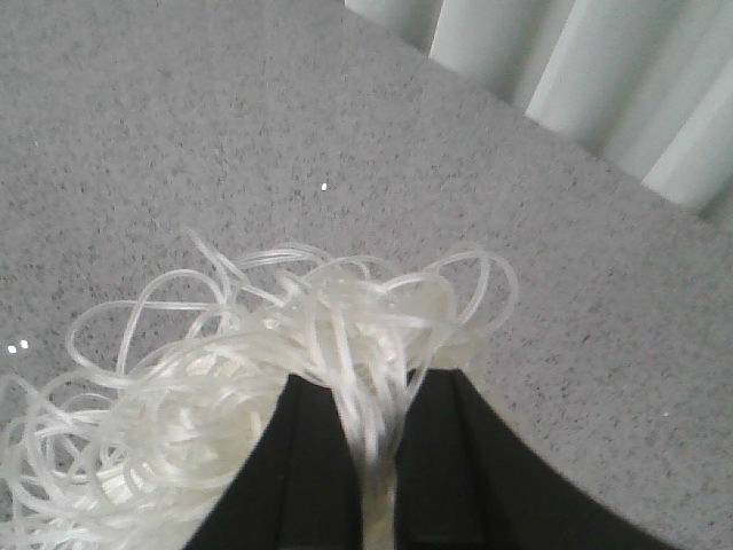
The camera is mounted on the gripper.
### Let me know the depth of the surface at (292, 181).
46.0 centimeters

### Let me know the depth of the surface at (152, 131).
47.7 centimeters

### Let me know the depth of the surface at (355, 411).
10.1 centimeters

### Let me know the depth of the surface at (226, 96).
51.9 centimeters

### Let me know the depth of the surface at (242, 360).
13.7 centimeters

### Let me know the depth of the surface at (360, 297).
13.0 centimeters

